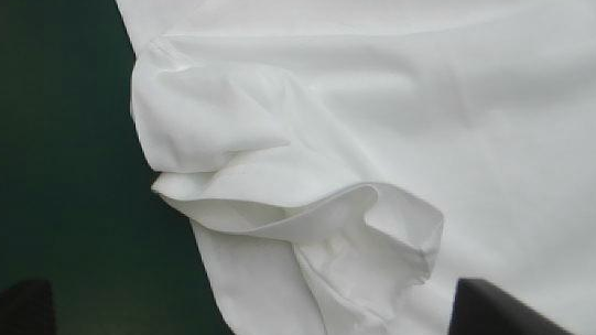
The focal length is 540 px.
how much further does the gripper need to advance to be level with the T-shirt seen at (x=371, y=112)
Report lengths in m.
I'd say 0.193m.
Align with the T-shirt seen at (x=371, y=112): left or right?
The T-shirt seen at (x=371, y=112)? right.
